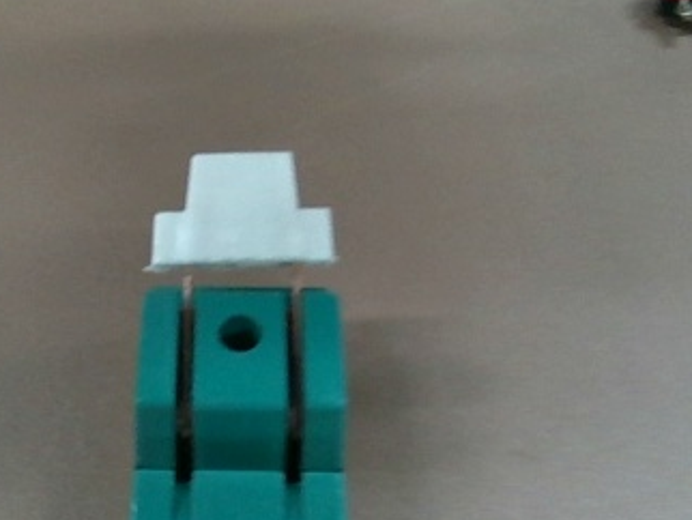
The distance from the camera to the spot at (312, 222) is 0.178 metres.
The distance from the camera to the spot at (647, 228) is 0.259 metres.
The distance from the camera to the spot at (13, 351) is 0.208 metres.
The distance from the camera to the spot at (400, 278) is 0.237 metres.
